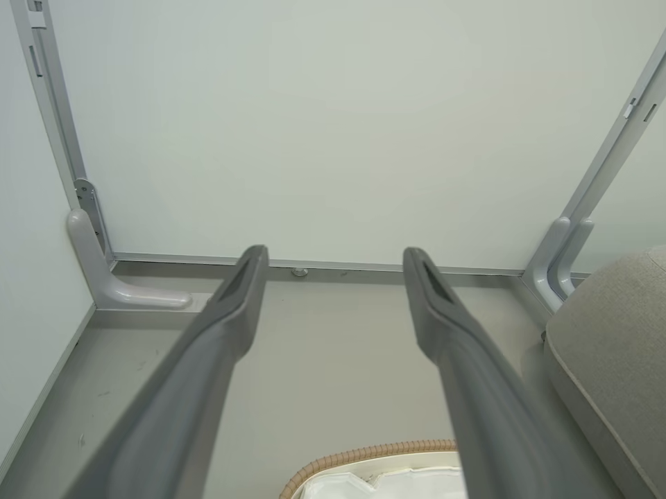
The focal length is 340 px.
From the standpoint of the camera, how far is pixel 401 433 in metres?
0.549

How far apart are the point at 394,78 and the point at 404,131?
91 mm

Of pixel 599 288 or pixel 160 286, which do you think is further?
pixel 160 286

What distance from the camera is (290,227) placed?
2.194 ft

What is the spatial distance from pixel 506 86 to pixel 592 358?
45.9 cm

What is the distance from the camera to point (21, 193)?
357 millimetres

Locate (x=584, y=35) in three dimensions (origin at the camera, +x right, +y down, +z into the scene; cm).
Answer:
(41.2, -35.0, 52.3)

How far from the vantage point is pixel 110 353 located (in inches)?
22.45

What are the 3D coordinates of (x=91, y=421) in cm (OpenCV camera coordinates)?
(-35.3, 25.4, 48.1)

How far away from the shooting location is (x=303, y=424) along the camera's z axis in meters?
0.534

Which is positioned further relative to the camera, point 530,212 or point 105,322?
point 530,212

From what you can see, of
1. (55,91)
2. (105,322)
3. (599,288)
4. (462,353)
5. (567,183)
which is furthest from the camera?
(567,183)

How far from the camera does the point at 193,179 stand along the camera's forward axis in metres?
0.579

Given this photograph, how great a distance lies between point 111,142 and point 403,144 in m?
0.490

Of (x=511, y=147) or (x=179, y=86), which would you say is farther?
(x=511, y=147)

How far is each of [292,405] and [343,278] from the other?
33.7cm

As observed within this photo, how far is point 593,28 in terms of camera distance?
51.7 centimetres

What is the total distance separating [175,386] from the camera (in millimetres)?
62

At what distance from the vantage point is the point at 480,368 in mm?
66

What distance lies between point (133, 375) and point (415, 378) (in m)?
0.492

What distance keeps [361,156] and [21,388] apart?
0.582 m

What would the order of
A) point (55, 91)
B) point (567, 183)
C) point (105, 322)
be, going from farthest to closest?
point (567, 183)
point (105, 322)
point (55, 91)

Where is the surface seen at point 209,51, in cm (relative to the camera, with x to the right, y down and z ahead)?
(-17.7, -28.6, 46.4)
